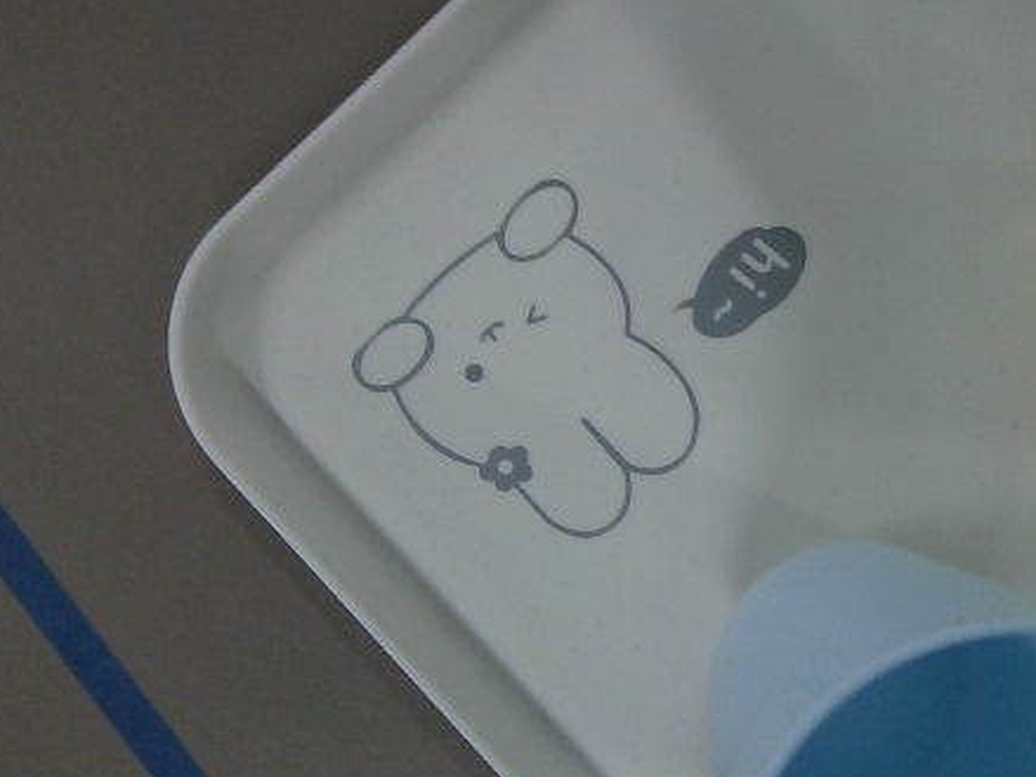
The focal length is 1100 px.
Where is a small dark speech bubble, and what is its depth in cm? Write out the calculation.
Location: (751, 277)
Endpoints: (697, 330), (796, 231)
Size in the image = sqrt((796 - 697)**2 + (330 - 231)**2) = 140 px
Physical size ~ 3.1 cm
Distance from the camera = focal length * physical size / size in the image = 1100 * 3.1 / 140 = 24.4 cm
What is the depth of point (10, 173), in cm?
25.4
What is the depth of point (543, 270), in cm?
24.5
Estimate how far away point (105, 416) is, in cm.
25.3
